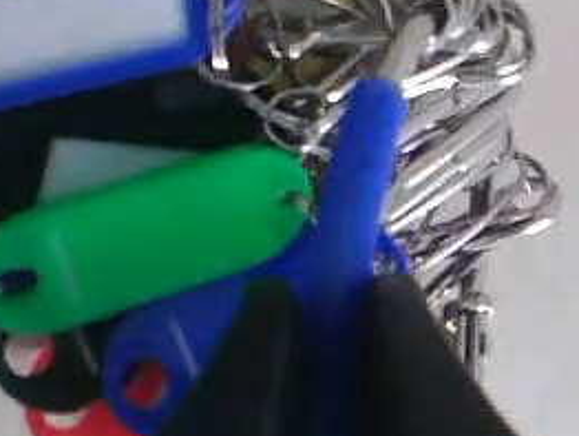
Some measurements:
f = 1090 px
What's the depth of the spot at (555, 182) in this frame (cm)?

23

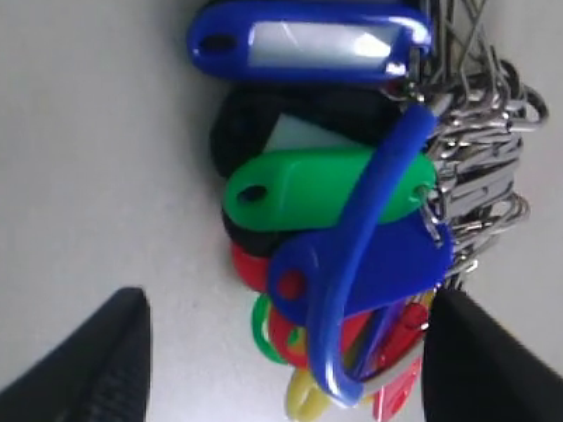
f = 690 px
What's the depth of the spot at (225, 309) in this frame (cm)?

18

